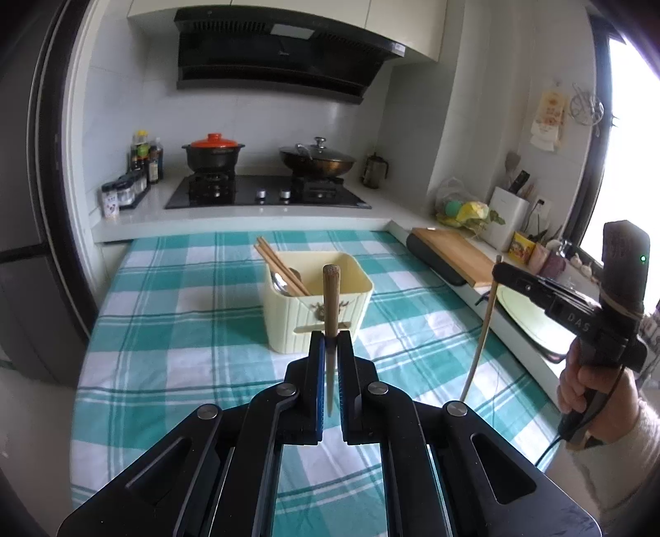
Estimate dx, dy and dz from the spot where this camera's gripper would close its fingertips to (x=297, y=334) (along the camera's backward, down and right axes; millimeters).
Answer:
(-261, 61, -48)

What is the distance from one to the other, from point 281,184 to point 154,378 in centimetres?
92.2

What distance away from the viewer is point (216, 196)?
0.809 meters

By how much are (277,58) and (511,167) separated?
3.655 feet

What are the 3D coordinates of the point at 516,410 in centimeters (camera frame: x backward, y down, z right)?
(-34.2, 26.8, 37.0)

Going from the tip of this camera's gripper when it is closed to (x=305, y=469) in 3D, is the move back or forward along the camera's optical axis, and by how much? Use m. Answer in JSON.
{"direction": "forward", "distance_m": 0.121}

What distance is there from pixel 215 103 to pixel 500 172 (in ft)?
4.291

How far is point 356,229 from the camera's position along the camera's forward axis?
0.866 metres

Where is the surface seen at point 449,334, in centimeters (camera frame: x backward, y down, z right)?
(-51.3, 13.6, 27.3)

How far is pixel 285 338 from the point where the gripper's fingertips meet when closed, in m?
0.275

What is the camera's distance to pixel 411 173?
42.42 inches

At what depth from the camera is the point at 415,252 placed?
2.546 feet

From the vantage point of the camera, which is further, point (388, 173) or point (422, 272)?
point (388, 173)

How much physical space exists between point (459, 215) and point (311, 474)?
38.53 inches

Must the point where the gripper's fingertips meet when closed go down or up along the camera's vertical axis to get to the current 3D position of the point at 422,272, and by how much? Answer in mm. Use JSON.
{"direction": "up", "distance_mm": 37}

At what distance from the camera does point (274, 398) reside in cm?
7.3

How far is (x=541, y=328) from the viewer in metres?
0.462

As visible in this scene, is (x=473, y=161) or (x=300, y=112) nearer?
(x=473, y=161)

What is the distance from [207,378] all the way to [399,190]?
1.141 m

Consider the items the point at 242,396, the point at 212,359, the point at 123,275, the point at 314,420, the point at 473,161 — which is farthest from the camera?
the point at 473,161

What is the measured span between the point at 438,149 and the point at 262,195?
2.403 ft

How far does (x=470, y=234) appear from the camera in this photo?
0.935 m

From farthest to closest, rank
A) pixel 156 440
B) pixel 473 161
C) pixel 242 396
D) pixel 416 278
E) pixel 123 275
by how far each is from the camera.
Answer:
pixel 473 161, pixel 416 278, pixel 123 275, pixel 242 396, pixel 156 440

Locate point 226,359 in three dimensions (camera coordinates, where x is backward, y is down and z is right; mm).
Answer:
(-374, 139, -164)

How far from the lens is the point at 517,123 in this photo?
73.9cm

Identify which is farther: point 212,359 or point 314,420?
point 212,359

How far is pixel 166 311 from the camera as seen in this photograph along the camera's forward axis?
1.398 feet
